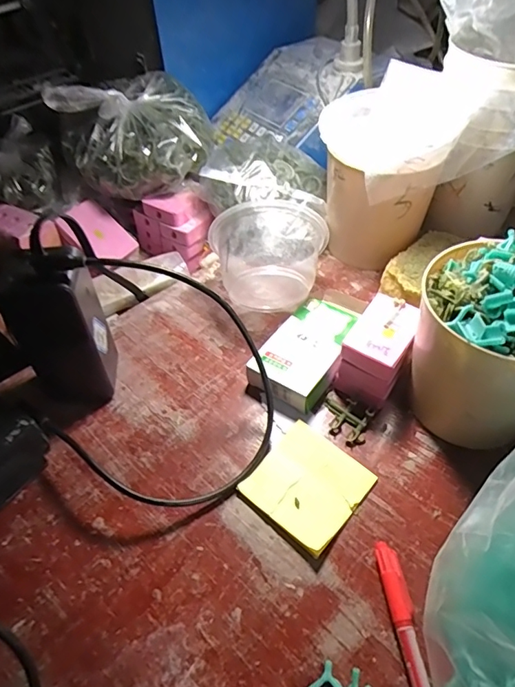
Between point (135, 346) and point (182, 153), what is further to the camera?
point (182, 153)

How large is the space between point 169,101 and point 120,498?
1.334 ft

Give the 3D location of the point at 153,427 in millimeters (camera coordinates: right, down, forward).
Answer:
(-85, 69, 390)

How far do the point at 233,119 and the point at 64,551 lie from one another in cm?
52.7

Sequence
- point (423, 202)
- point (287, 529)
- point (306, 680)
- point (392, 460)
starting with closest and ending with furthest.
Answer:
point (306, 680)
point (287, 529)
point (392, 460)
point (423, 202)

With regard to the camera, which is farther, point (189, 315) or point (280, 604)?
point (189, 315)

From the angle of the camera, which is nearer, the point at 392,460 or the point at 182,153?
the point at 392,460

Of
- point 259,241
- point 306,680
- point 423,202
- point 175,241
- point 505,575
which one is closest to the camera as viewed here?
point 505,575

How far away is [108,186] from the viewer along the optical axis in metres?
0.509

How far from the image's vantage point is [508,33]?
38.3cm

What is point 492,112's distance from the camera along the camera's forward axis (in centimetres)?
39.3

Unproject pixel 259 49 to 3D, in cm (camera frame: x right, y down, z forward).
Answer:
(0.3, -38.3, 61.7)

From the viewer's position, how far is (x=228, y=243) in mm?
426

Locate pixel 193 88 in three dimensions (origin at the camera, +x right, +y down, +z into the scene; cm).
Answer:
(-8.1, -32.1, 59.6)

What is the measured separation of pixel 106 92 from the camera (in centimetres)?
47.6

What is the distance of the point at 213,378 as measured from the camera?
0.422 metres

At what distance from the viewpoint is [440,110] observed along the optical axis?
18.09 inches

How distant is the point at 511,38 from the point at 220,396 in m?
0.378

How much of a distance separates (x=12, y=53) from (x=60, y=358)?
1.515 feet

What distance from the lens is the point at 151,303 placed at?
1.588 feet

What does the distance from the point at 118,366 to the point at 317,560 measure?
0.768ft

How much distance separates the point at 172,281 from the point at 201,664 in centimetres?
34.5

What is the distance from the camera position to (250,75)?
625 millimetres
